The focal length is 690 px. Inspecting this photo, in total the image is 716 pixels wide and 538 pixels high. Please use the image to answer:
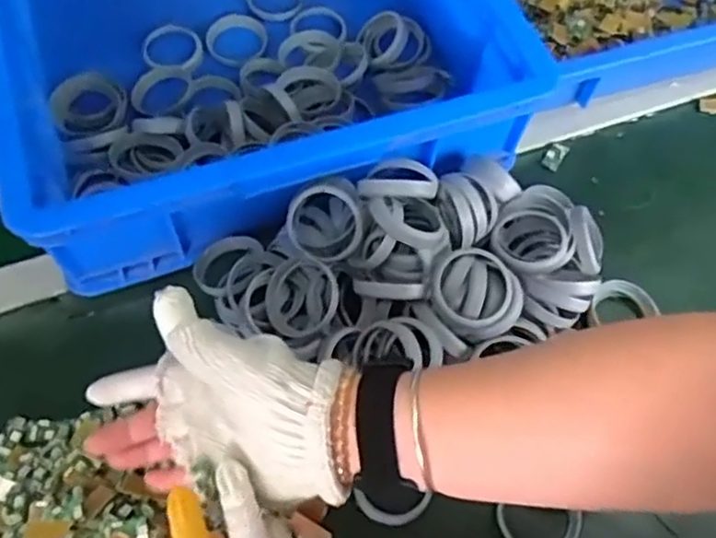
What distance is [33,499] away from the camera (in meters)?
0.49

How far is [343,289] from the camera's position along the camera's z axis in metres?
0.55

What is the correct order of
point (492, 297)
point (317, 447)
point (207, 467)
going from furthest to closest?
point (492, 297) → point (207, 467) → point (317, 447)

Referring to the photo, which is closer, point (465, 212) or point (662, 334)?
point (662, 334)

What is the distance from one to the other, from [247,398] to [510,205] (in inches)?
11.87

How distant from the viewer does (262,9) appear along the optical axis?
75.7 cm

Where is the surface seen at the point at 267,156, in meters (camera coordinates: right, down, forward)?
(-0.065, -0.081, 0.499)

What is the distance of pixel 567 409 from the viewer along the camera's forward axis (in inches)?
12.49

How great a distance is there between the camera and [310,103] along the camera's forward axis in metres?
0.66

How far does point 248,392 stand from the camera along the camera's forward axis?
14.31 inches

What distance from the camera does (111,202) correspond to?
0.48 metres

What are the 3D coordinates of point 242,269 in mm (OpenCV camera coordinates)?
(-93, 0, 559)

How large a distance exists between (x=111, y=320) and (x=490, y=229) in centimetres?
31.4

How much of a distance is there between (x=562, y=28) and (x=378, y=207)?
32.3cm

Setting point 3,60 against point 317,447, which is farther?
point 3,60

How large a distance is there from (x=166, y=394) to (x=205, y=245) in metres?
0.19

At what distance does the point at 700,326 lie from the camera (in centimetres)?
30.7

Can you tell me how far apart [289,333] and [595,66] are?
0.36m

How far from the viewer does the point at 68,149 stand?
60.3 centimetres

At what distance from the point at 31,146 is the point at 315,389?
35.1cm

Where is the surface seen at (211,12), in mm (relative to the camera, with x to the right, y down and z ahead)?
(-184, -321, 866)

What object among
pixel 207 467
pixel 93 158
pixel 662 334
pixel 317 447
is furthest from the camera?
pixel 93 158

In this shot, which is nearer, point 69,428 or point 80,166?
point 69,428
